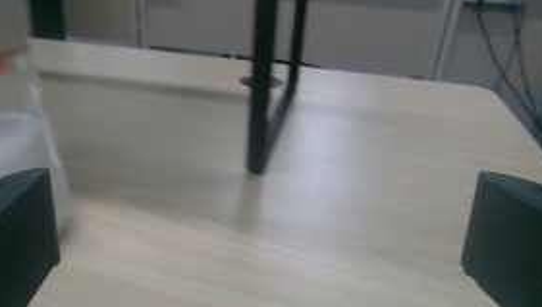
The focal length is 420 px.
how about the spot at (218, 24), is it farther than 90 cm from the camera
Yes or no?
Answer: Yes
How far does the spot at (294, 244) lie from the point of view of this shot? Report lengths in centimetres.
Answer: 20 cm.
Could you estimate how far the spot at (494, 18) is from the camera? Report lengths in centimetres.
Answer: 143 cm, roughly.
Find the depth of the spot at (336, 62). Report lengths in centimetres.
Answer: Around 161 cm.
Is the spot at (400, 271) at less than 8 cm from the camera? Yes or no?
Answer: No
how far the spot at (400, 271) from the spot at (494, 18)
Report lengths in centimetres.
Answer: 148 cm or so.
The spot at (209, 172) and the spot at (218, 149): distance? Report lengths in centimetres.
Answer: It comes to 3 cm.
